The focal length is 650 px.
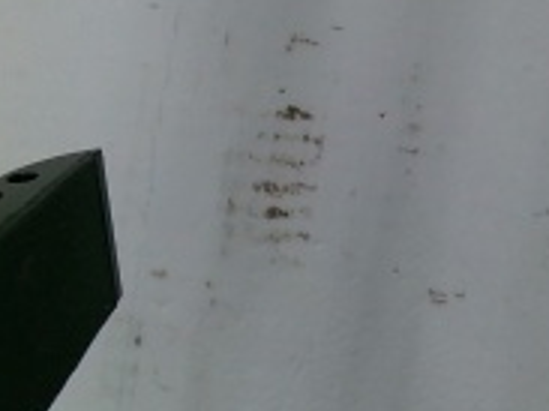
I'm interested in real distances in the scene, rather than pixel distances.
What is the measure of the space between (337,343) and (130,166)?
0.409 feet

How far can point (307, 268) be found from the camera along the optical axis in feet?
0.966

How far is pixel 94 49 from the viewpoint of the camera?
0.317 metres

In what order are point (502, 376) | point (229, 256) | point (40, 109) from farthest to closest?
point (40, 109)
point (229, 256)
point (502, 376)

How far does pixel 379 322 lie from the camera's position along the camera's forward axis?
0.287m

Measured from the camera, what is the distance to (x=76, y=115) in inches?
12.57

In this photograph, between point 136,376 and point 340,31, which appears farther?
point 136,376

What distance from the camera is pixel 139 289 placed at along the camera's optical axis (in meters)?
0.312

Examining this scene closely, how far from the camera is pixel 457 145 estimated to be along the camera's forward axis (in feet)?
0.915

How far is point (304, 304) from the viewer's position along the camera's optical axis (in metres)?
0.295

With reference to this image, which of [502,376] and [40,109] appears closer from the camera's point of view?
[502,376]

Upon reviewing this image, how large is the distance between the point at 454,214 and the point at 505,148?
3.7 centimetres

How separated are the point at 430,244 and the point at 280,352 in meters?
0.082

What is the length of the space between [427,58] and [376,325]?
4.75 inches

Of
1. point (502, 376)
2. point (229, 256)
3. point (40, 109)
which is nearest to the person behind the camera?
point (502, 376)

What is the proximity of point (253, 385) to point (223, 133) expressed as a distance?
114 mm

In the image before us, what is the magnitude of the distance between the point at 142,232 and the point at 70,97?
0.073 m

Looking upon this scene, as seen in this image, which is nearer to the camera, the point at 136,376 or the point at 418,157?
the point at 418,157

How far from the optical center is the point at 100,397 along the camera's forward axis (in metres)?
0.316

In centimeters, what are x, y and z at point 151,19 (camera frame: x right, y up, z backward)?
(-5.7, 8.8, -31.1)

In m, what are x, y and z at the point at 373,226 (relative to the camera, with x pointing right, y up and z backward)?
(0.045, -0.009, -0.288)

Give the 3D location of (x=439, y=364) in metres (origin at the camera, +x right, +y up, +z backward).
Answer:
(0.072, -0.069, -0.281)

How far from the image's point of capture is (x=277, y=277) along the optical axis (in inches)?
11.72
